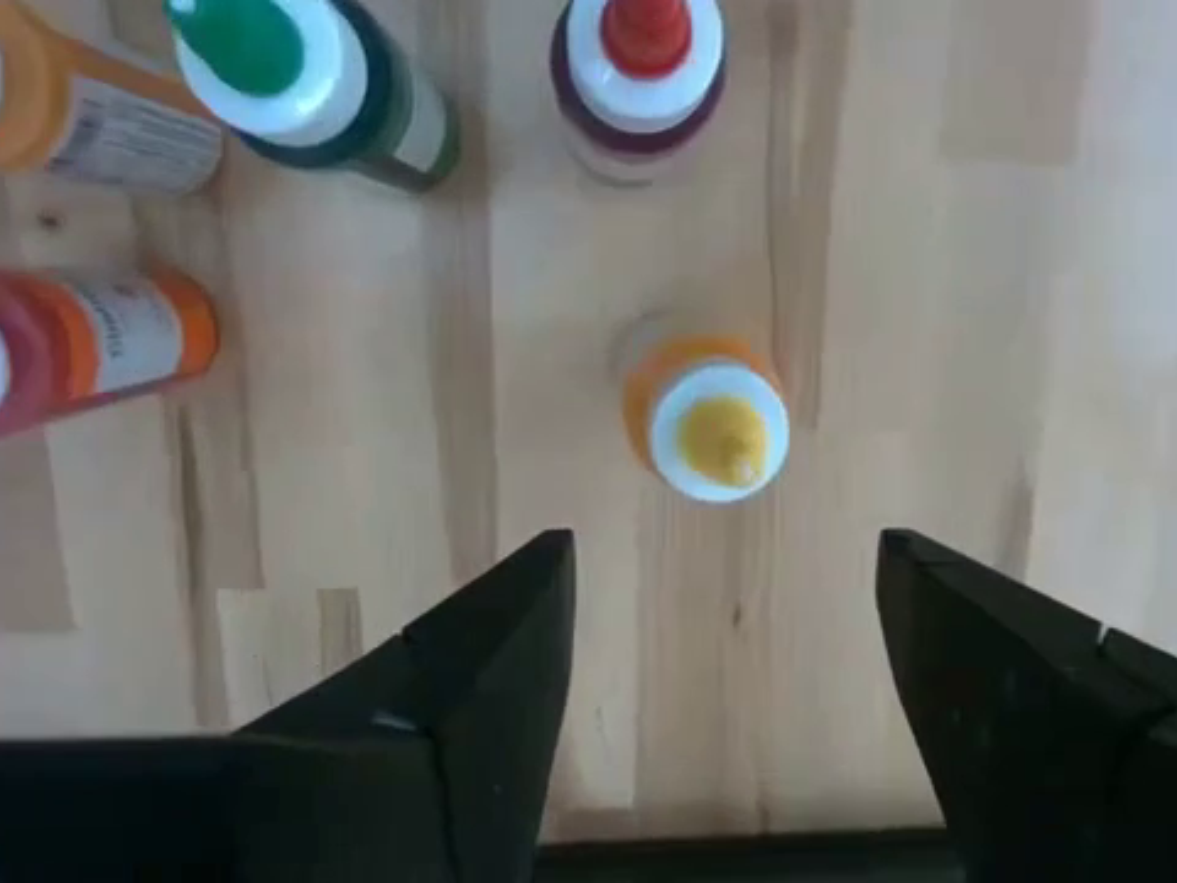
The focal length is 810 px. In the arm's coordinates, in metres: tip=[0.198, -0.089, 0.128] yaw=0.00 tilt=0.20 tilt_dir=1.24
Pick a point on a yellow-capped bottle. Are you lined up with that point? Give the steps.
Yellow-capped bottle: pixel (714, 425)
Spot straight below the gripper: (710, 501)
Error right in the image ≈ 0.000 m
Error up in the image ≈ 0.014 m
Image right, in the arm's axes = (cos(yaw), sin(yaw)) = (cos(0.00), sin(0.00)) = (1.000, 0.000)
Image up, in the arm's axes = (-sin(yaw), cos(yaw)) = (0.000, 1.000)
Move = error right * image right + error up * image up = 0.000 * (1.000, 0.000) + 0.014 * (0.000, 1.000) = (0.000, 0.014) m
Target = tip + move = (0.198, -0.089) + (0.000, 0.014) = (0.198, -0.075) m
Length of the move = sqrt(0.000^2 + 0.014^2) = 0.014 m
Lined up (within 0.02 m)? 0.014 < 0.02, so yes
